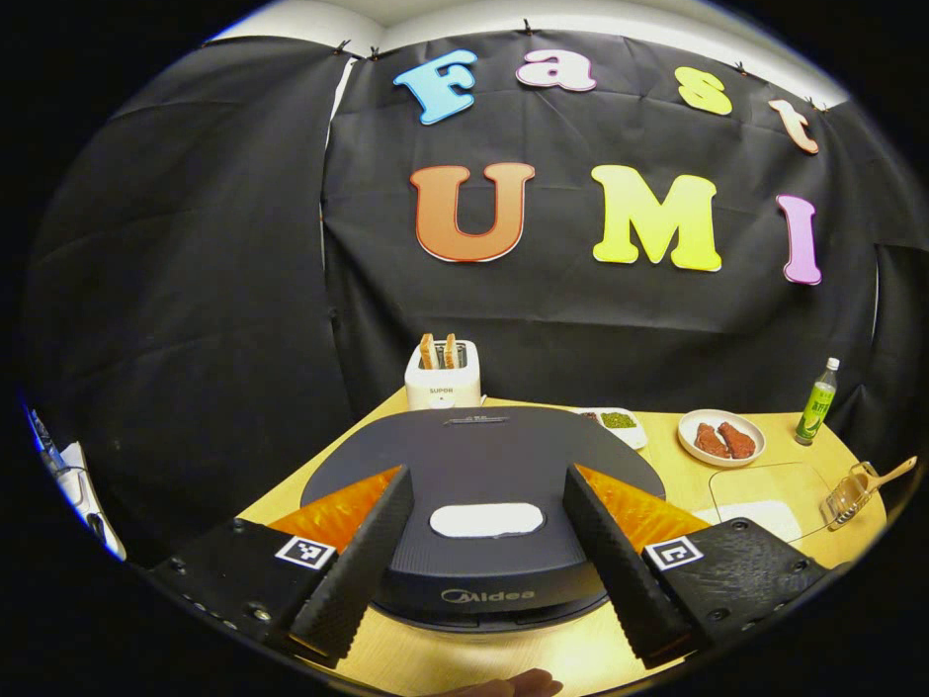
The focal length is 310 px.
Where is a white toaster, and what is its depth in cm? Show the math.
Pixel: (443, 376)
Edges: (404, 378), (478, 372)
Size in the image = √((478 - 404)² + (378 - 372)²) = 74 px
Real size ≈ 11.1 cm
Depth = focal length · real size / size in the image = 310 · 11.1 / 74 = 46.5 cm
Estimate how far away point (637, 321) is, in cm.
73.1
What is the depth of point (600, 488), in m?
0.12
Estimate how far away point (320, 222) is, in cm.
72.8
